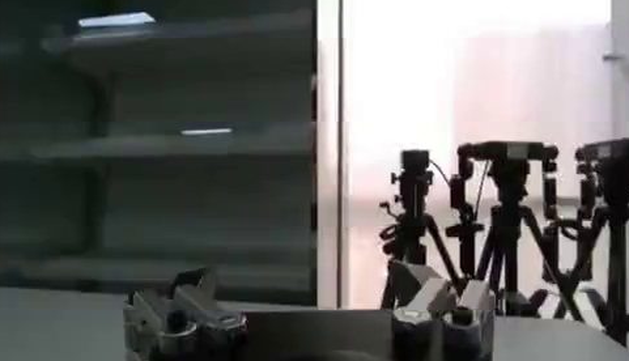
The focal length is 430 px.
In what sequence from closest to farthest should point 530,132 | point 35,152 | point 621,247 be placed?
point 621,247, point 35,152, point 530,132

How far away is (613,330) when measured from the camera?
1.111 m

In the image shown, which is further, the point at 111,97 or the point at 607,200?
the point at 111,97

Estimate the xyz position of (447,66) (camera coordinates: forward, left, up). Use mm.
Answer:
(1620, -489, 421)

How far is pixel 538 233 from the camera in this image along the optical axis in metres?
1.194

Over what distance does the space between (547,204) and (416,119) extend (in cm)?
54.5

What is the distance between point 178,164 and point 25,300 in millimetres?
939

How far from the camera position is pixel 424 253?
1.088 metres

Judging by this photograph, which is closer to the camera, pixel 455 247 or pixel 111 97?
pixel 455 247

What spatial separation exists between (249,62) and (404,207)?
72.7cm

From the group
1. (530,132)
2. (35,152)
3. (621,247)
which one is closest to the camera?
(621,247)

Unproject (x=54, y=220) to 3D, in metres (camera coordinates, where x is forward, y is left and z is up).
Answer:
(1.402, 0.871, -0.133)

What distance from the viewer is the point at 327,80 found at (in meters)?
1.090

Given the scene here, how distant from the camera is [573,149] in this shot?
1.567 m

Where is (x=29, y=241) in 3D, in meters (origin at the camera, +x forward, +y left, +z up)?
(1.303, 0.891, -0.190)

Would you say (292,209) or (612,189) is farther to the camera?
(292,209)

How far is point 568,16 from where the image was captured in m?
1.573

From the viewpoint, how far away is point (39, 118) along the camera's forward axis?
4.431ft

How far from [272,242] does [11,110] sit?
0.901 metres

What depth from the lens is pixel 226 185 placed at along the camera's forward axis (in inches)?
59.98

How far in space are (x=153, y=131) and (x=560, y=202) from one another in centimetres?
148.4

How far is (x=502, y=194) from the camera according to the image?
1.216 meters

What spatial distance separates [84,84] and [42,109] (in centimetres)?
23.1
